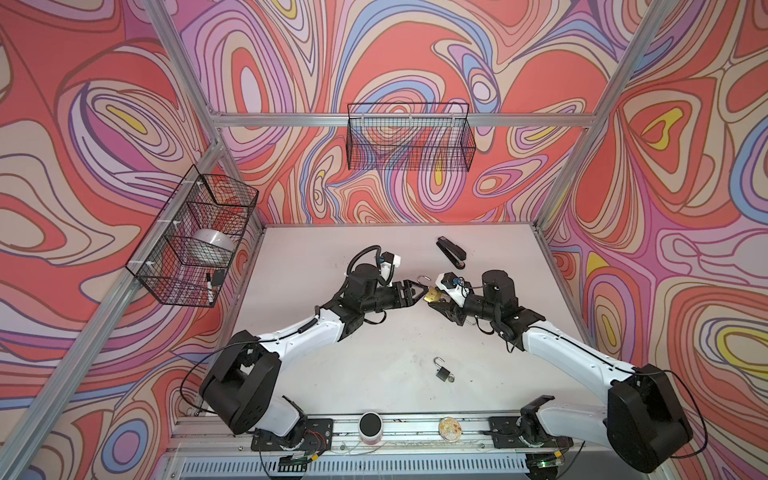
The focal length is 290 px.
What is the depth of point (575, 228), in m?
1.06
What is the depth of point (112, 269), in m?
0.60
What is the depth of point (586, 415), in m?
0.53
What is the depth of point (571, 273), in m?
1.08
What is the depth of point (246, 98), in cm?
88.9
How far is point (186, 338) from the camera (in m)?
0.81
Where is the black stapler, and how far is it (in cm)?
(457, 255), 108.4 cm
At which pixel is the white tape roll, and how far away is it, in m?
(215, 247), 0.708 m
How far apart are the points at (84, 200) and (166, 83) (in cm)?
41.9
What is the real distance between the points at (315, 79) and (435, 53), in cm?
35.4
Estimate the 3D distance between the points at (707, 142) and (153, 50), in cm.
128.3
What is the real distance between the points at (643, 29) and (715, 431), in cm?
95.5
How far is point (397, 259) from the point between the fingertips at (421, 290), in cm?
11.2
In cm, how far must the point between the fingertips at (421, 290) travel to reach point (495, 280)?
21.5
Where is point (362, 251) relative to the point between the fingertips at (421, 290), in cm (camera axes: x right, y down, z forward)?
-14.6, -10.6, -16.9
